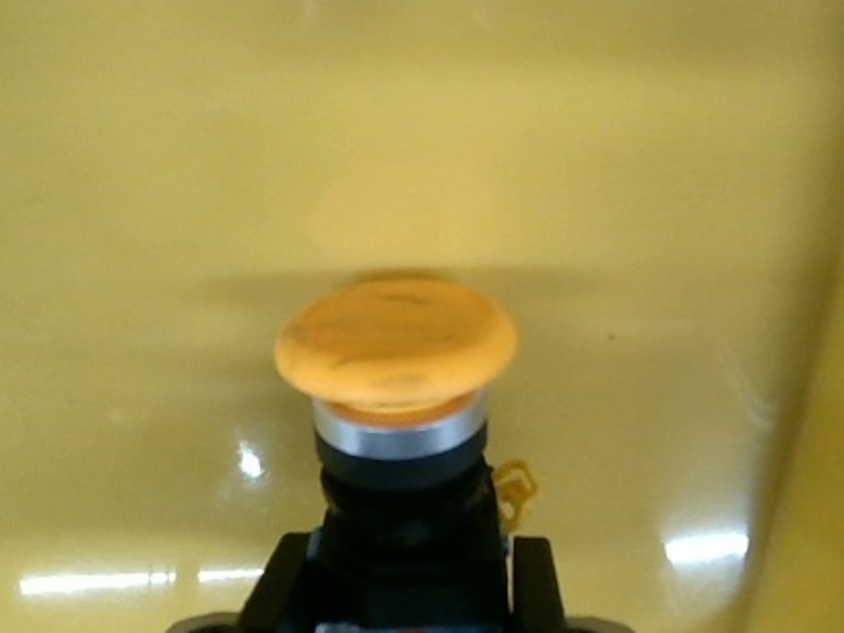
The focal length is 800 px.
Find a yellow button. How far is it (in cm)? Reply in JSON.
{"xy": [388, 347], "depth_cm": 12.5}
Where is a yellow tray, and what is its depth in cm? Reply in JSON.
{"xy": [745, 83], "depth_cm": 13.4}
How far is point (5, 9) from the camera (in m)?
0.121
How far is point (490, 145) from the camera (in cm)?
13.7
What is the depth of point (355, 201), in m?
0.141
